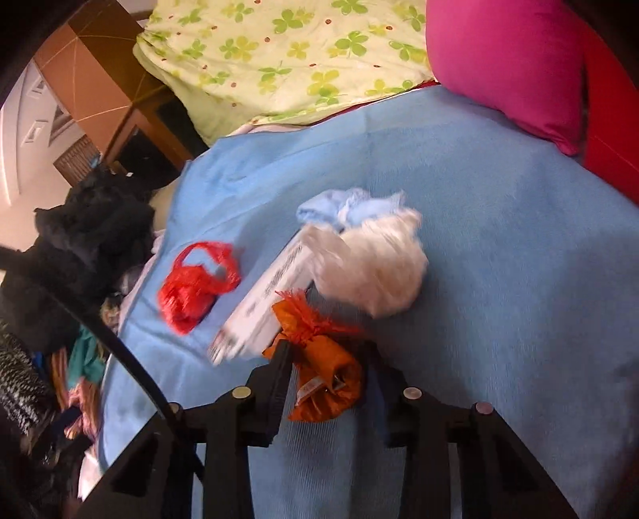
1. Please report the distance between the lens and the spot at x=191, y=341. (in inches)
9.0 in
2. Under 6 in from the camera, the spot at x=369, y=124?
no
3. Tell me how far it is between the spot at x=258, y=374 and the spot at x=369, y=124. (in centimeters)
36.7 cm
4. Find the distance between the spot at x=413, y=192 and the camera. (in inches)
7.1 in
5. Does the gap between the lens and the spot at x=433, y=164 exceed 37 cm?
no
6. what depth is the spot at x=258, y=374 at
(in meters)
0.091 m
